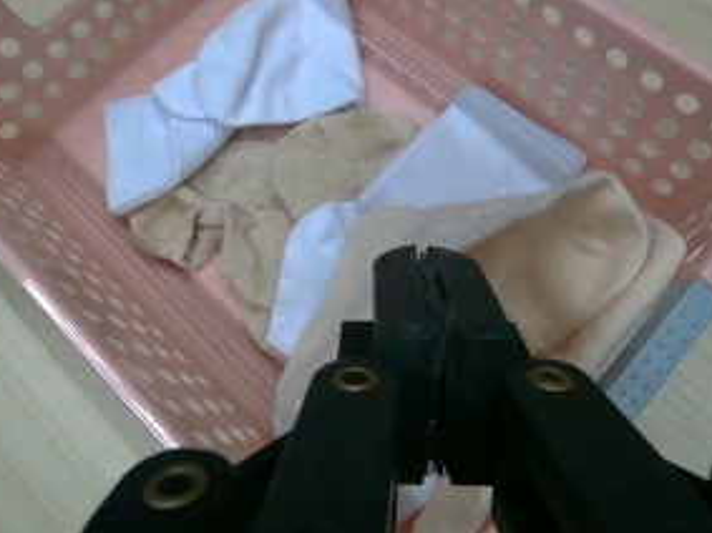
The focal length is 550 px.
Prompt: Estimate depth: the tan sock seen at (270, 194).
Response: 26.2 centimeters

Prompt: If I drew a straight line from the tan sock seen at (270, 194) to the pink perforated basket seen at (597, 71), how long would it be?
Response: 15.1 centimeters

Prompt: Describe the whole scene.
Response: A pink basket with rows of holes in its sides sits on a pale surface and holds white, tan and beige socks or similar soft fabric items. A black gripper reaches in from the bottom of the view with its jaws close together. A bluish-grey strip with small dots is visible at the right.

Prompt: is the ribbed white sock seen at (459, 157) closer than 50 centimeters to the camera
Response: Yes

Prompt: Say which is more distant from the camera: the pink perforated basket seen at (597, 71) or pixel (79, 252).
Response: Pixel (79, 252)

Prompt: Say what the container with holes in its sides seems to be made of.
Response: Shiny plastic

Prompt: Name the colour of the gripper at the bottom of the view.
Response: The gripper is black.

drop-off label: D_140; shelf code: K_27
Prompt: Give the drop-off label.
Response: D_140

